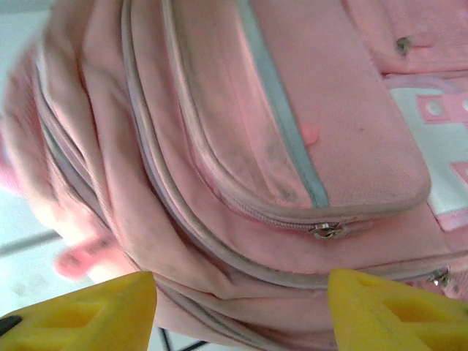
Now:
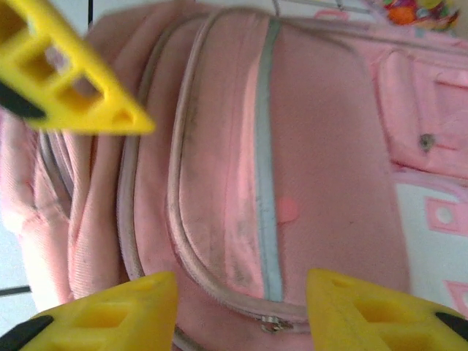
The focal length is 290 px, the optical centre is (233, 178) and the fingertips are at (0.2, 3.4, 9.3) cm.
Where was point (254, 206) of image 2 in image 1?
[277, 130]
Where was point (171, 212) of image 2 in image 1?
[203, 153]
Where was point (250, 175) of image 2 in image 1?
[264, 103]
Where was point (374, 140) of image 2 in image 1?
[358, 54]
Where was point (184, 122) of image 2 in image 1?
[184, 69]
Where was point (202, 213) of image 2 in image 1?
[232, 147]
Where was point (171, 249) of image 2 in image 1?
[210, 191]
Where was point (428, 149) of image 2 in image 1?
[406, 52]
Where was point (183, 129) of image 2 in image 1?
[186, 76]
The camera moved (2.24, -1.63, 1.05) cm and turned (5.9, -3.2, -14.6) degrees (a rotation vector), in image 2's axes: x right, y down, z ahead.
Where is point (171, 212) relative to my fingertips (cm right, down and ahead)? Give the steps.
Same point in image 1: (203, 153)
Lens distortion: small
With the camera's turn undone = (203, 153) rotated by (-5.9, 3.2, 14.6) degrees = (223, 178)
Parallax in x = 223 - 171 = 52 px
Pixels from centre = 223 - 233 = -10 px
Depth = (focal length * move right - pixels from centre * move ahead) / parallax = (290 * 2.24 - (-10) * 1.05) / 52 = (649.6 - (-10.5)) / 52 = 660.1 / 52 = 12.7 cm
Right of the camera = (x - centre x) * depth / focal length = (171 - 233) * 12.7 / 290 = -2.7 cm
Down from the camera = (y - centre y) * depth / focal length = (212 - 178) * 12.7 / 290 = 1.5 cm
From the fingertips = (right, down, depth) - fingertips = (-2.7, 1.5, 12.7) - (0.2, 3.4, 9.3) = (-2.9, -1.9, 3.4) cm
If I closed now, would that point be between the fingertips? no
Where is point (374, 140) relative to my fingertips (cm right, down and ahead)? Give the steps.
Same point in image 1: (358, 54)
Lens distortion: small
With the camera's turn undone = (358, 54) rotated by (-5.9, 3.2, 14.6) degrees = (397, 121)
Parallax in x = 397 - 374 = 23 px
Pixels from centre = 397 - 233 = 164 px
Depth = (focal length * move right - pixels from centre * move ahead) / parallax = (290 * 2.24 - 164 * 1.05) / 23 = (649.6 - 172.2) / 23 = 477.4 / 23 = 20.8 cm
Right of the camera = (x - centre x) * depth / focal length = (374 - 233) * 20.8 / 290 = 10.1 cm
Down from the camera = (y - centre y) * depth / focal length = (140 - 178) * 20.8 / 290 = -2.7 cm
From the fingertips = (right, down, depth) - fingertips = (10.1, -2.7, 20.8) - (0.2, 3.4, 9.3) = (9.9, -6.1, 11.5) cm
If I closed now, would that point be between the fingertips? no
